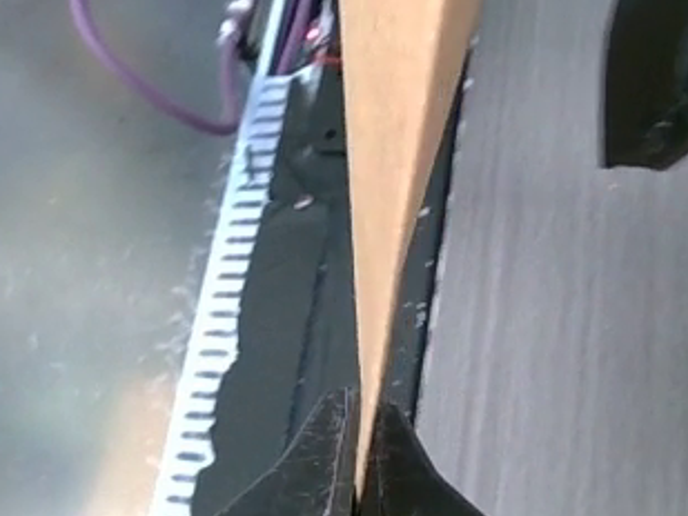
1. camera to the spot at (335,270) distance pls
(Unit: inches)
I'd estimate 17.7 in.
2. camera to the spot at (666,265) distance pls
(Unit: inches)
I'd estimate 15.4 in.
3. camera to the spot at (593,58) distance pls
(Unit: inches)
I'd estimate 17.8 in.
4. camera to the spot at (266,96) distance pls
(Unit: inches)
I'd estimate 20.4 in.
5. camera to the spot at (637,432) distance pls
(Unit: inches)
I'd estimate 14.4 in.
6. camera to the spot at (323,470) distance pls
(Unit: inches)
I'd estimate 4.2 in.
